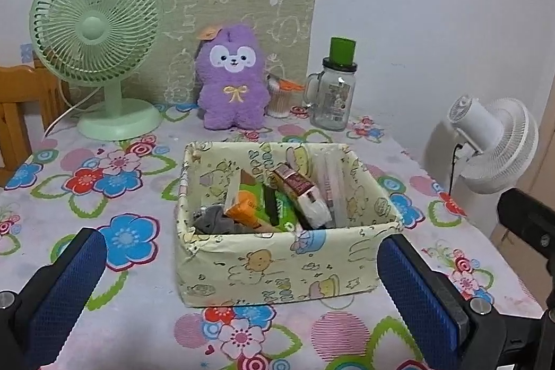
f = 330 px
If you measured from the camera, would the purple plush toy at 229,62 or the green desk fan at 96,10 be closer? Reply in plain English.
Of the purple plush toy at 229,62 and the green desk fan at 96,10, the lower depth value goes to the green desk fan.

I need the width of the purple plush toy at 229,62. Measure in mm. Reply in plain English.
Edge to edge, the purple plush toy at 229,62 spans 125 millimetres.

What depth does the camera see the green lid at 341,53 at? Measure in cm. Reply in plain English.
Along the camera's viewing axis, the green lid at 341,53 is 59.8 centimetres out.

